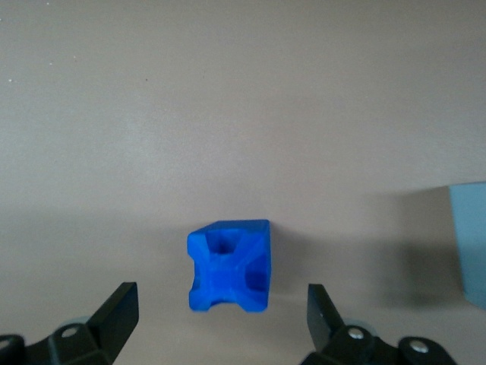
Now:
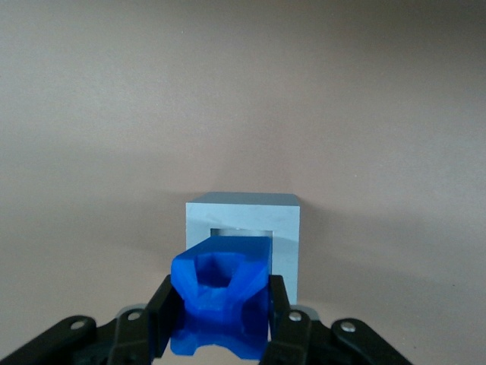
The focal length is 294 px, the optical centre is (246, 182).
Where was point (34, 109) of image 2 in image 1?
[199, 111]
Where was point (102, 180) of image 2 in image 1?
[300, 189]
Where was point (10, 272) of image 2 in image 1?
[177, 333]
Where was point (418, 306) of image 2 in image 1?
out of view
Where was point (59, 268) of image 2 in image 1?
[247, 318]
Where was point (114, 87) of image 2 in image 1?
[304, 69]
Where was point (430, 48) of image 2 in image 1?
out of view
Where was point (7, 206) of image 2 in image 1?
[168, 241]
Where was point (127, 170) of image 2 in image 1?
[333, 171]
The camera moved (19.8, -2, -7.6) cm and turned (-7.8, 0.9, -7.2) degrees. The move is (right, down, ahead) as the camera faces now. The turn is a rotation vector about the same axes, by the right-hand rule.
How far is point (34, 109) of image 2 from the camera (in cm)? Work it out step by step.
Same point in image 1: (199, 111)
Lens distortion: small
Corrected for the turn = (199, 111) rotated by (7.8, -0.9, 7.2) degrees = (204, 61)
Shift in x = 204 - 34 = 170 px
Pixels from centre = 204 - 246 = -42 px
Depth = (focal length · move right - pixels from centre · move ahead) / shift = (294 · 19.8 - (-42) · (-7.6)) / 170 = (5821.2 - 319.2) / 170 = 5502 / 170 = 32.4 cm
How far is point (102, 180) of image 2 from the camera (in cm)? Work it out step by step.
Same point in image 1: (300, 189)
Lens distortion: small
Corrected for the turn = (300, 189) rotated by (7.8, -0.9, 7.2) degrees = (297, 155)
Shift in x = 297 - 102 = 195 px
Pixels from centre = 297 - 246 = 51 px
Depth = (focal length · move right - pixels from centre · move ahead) / shift = (294 · 19.8 - 51 · (-7.6)) / 195 = (5821.2 - (-387.6)) / 195 = 6208.8 / 195 = 31.8 cm
